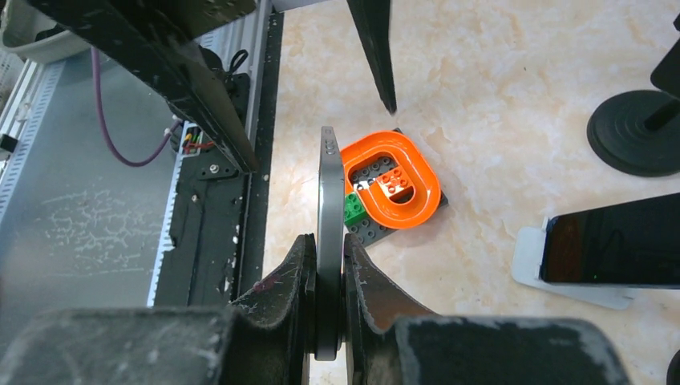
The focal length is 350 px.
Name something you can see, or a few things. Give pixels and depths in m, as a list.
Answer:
- white holder (529, 256): 0.386 m
- dark phone (328, 192): 0.102 m

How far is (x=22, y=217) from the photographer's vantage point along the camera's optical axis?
60.0 centimetres

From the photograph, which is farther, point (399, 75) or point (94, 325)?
point (399, 75)

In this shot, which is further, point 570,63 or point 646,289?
point 570,63

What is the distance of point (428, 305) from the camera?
396 millimetres

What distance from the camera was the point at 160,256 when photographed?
1.640 feet

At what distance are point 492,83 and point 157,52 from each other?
462mm

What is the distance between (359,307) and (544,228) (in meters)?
0.346

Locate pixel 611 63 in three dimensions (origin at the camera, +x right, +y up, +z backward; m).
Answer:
(0.358, 0.173, -0.453)

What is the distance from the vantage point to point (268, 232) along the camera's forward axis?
1.577 feet

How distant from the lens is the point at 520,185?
42.1cm

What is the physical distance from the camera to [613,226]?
0.286m

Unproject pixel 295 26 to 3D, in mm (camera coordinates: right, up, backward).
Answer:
(-81, 305, -627)

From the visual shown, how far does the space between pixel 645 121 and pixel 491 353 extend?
0.500m

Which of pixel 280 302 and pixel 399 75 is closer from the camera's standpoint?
pixel 280 302

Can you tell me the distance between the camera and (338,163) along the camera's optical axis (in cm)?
11.0

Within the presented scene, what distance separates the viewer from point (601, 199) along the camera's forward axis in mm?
393

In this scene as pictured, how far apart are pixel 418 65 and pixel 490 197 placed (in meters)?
0.235
